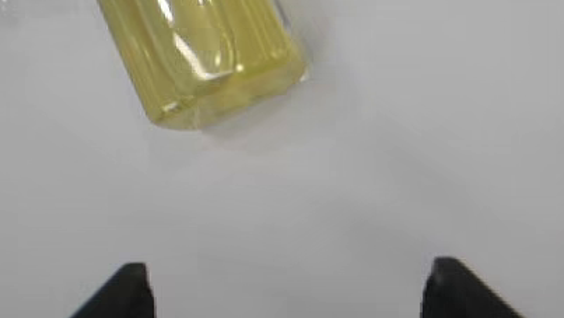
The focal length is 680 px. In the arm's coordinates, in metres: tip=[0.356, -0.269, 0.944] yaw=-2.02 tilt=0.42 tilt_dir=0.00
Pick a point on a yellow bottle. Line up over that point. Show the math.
Yellow bottle: pixel (207, 46)
Going straight down, the gripper lands at: (352, 173)
Offset right in the image ≈ -0.046 m
Offset up in the image ≈ 0.050 m
Image right, in the arm's axes = (cos(yaw), sin(yaw)) = (cos(-2.02), sin(-2.02)) = (-0.434, -0.901)
Image up, in the arm's axes = (-sin(yaw), cos(yaw)) = (0.901, -0.434)
Move = offset right × image right + offset up × image up = -0.046 × (-0.434, -0.901) + 0.050 × (0.901, -0.434) = (0.065, 0.020) m
Target = tip + move = (0.356, -0.269) + (0.065, 0.020) = (0.421, -0.249) m
Distance to move = √(0.065² + 0.020²) = 0.068 m
Lined up already (within 0.02 m)? 0.068 ≥ 0.02, so no
